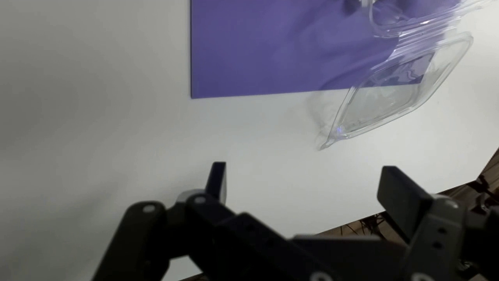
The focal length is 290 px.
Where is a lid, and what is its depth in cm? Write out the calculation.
Location: (402, 81)
Endpoints: (329, 132), (471, 36)
Apparent size = √((471 - 329)² + (132 - 36)²) = 171 px
Physical size ≈ 23.5 cm
Depth = focal length · physical size / apparent size = 290 · 23.5 / 171 = 39.9 cm
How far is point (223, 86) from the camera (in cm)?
29.7
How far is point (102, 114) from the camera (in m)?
0.268
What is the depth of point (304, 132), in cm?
38.2
